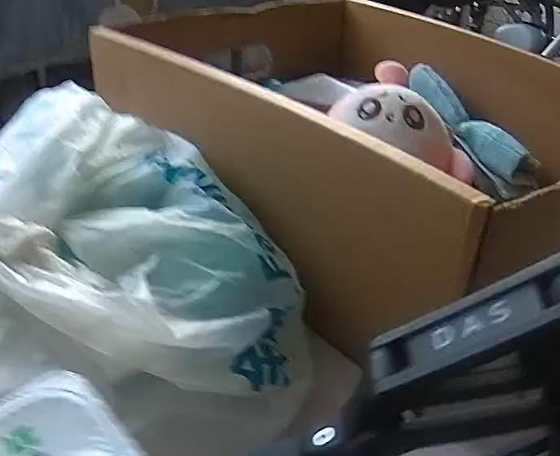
Tell me the distance between the camera and pixel (34, 448). In cm, please. A rough figure will do. Reply in plain English.
Answer: Pixel (34, 448) appears at a camera distance of 17 cm.
Tell me the distance between the camera and pixel (229, 306). In cm, please. A rough figure will do. Reply in plain English.
Answer: Pixel (229, 306) appears at a camera distance of 27 cm.
Tell me the distance between the camera and pixel (511, 416). In cm, please. A rough figure will do. Reply in plain English.
Answer: Pixel (511, 416) appears at a camera distance of 16 cm.
